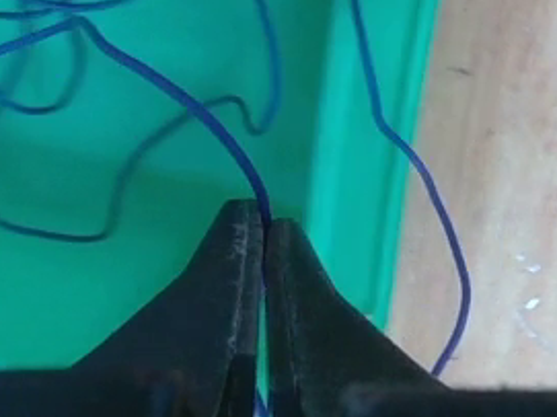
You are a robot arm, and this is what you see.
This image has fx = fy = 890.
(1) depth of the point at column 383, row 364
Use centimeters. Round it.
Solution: ~8 cm
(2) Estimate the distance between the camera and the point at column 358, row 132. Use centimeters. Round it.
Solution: ~20 cm
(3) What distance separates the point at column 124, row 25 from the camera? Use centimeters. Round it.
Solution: ~24 cm
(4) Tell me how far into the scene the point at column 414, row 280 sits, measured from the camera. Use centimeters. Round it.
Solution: ~26 cm
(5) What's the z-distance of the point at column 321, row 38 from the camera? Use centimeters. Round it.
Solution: ~23 cm
